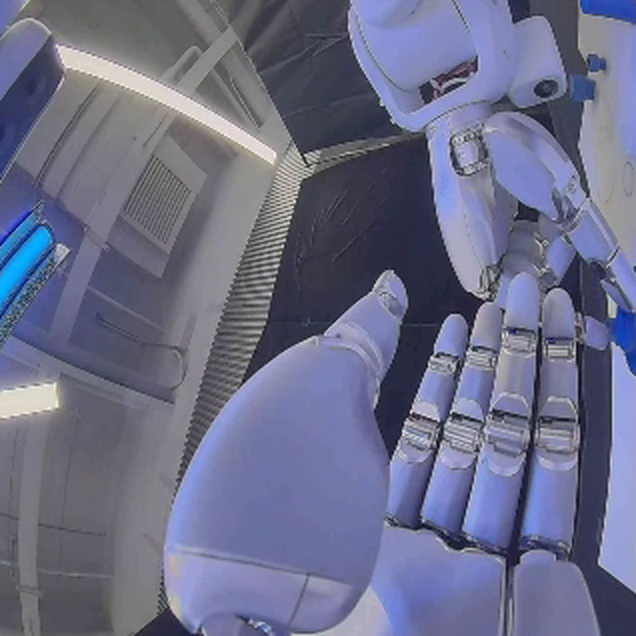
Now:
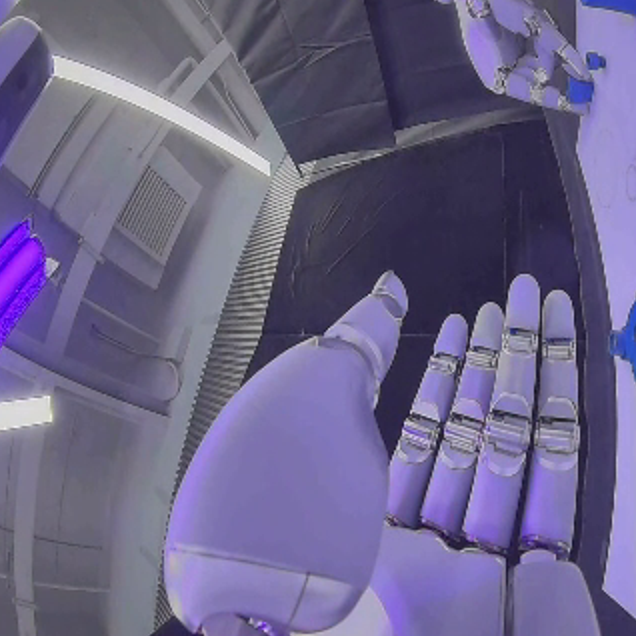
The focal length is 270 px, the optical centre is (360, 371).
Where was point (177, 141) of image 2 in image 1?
[181, 129]
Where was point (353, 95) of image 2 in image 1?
[359, 85]
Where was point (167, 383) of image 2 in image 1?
[171, 370]
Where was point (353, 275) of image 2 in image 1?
[358, 264]
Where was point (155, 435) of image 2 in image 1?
[159, 422]
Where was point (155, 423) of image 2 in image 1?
[159, 410]
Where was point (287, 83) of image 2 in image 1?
[292, 72]
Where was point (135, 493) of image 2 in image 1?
[139, 479]
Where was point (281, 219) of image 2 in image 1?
[286, 207]
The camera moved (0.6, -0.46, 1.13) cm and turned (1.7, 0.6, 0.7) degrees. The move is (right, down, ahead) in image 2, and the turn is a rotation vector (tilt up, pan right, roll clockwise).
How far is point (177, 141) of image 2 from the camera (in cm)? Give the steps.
Match in image 1: (181, 129)
Lens distortion: too large to triangulate
Depth ≈ 139.7 cm
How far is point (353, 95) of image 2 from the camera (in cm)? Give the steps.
Match in image 1: (359, 85)
Lens distortion: small
Without the rotation = (359, 85) rotated by (-1.7, -0.6, -0.7) degrees = (353, 101)
Shift in y = 101 - 95 = 6 px, too small to triangulate
Depth ≈ 98.0 cm
